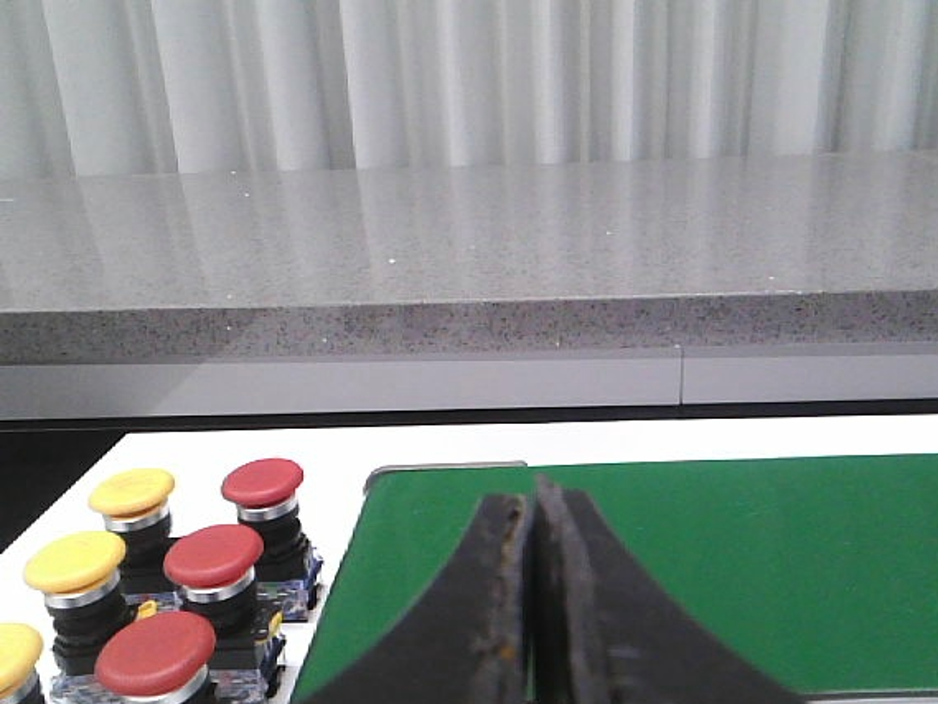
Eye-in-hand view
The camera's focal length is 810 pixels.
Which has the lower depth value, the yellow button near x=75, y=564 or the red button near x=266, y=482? The yellow button sits closer.
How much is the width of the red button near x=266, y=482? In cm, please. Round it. I'd estimate 4 cm.
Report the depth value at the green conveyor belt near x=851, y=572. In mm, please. About 313 mm.
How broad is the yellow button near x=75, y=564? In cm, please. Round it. Best guess: 4 cm.
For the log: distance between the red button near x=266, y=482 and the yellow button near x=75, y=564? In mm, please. About 84 mm.
